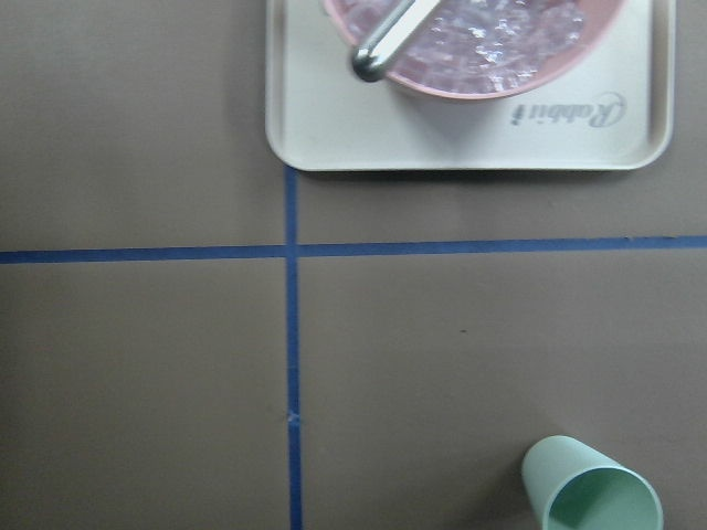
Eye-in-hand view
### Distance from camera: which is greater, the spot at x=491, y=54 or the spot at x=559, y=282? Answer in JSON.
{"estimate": "spot at x=559, y=282"}

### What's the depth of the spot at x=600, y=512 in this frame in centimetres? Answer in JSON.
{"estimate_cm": 38}

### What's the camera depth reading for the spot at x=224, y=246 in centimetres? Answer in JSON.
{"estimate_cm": 41}

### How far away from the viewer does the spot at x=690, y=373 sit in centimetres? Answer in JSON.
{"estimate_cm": 41}

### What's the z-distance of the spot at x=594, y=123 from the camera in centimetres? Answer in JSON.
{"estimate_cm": 40}

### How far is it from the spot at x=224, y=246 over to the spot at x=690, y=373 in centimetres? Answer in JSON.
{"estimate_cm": 39}

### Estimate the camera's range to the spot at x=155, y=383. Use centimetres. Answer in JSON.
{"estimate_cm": 41}

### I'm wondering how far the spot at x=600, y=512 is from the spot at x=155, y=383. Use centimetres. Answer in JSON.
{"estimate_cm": 36}

